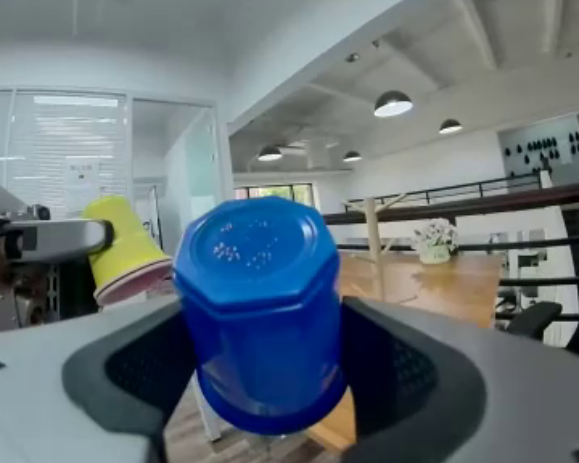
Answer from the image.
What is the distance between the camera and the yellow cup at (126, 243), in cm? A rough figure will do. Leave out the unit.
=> 17
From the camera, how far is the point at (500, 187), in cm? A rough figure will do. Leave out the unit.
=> 511
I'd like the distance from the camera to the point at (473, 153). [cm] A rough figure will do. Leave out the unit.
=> 535
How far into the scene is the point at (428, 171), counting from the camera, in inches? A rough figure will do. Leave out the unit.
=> 246
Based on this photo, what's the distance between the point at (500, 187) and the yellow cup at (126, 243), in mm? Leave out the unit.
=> 7494
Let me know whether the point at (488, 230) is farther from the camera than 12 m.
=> no
